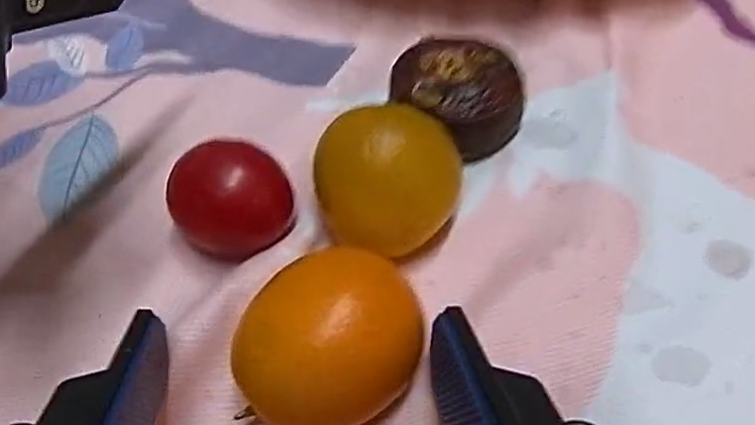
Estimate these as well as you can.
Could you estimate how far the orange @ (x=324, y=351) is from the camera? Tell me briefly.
11 centimeters or so.
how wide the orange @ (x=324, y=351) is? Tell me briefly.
roughly 4 centimeters
